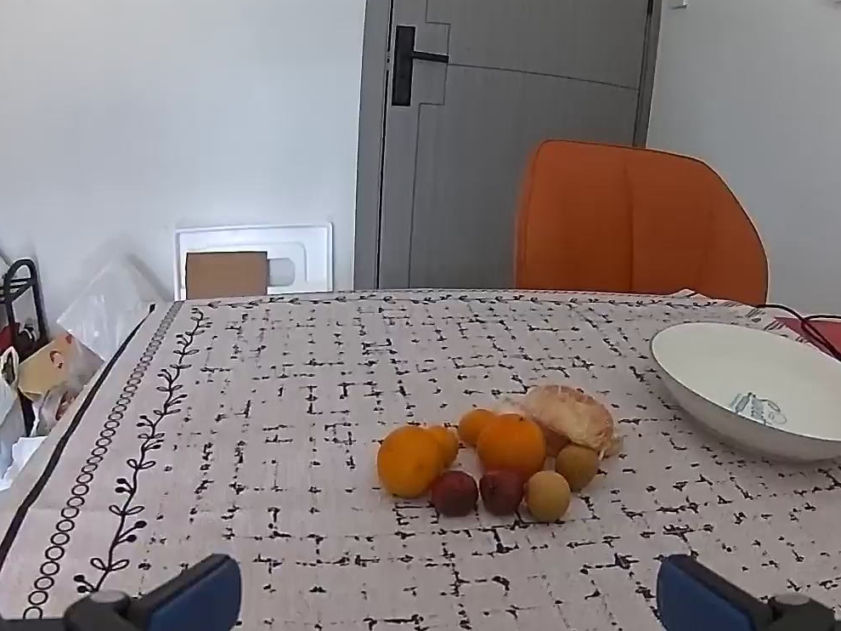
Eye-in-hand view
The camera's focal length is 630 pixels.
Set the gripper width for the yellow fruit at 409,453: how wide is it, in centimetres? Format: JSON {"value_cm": 3.9}
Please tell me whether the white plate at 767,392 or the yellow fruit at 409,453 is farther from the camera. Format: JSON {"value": "white plate"}
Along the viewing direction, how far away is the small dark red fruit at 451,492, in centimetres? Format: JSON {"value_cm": 33.8}
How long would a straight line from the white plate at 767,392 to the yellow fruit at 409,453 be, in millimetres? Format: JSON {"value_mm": 336}
